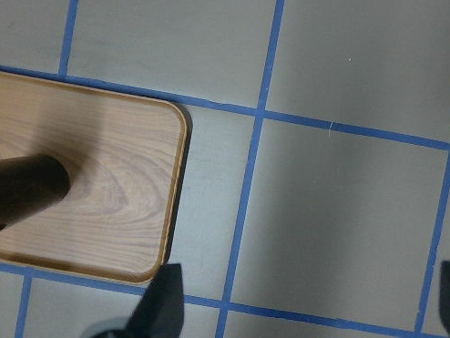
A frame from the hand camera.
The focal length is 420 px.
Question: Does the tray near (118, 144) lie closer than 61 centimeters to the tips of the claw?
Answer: Yes

